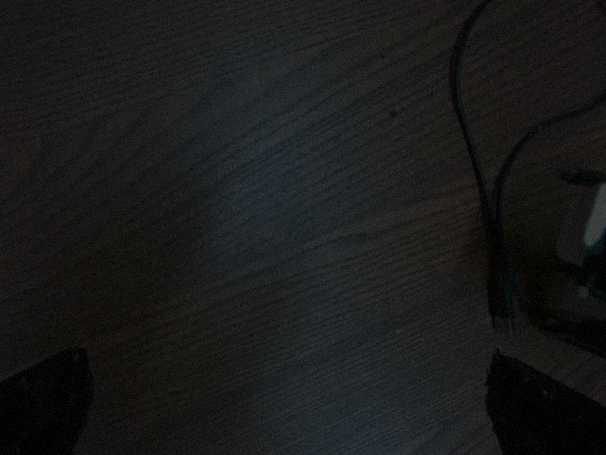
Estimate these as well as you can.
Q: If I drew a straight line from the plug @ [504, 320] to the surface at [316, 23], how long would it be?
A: ~25.4 centimeters.
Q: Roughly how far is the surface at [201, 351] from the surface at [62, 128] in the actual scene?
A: ~16.4 centimeters.
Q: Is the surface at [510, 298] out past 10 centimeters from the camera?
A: Yes.
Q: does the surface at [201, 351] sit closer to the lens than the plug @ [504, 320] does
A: Yes.
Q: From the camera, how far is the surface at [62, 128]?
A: ~24.6 centimeters.
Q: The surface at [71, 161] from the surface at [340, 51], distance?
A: ~18.8 centimeters.
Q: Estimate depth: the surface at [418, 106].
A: ~29.3 centimeters.
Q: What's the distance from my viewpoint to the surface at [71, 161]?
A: ~24.8 centimeters.
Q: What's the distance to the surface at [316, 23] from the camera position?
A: ~27.7 centimeters.
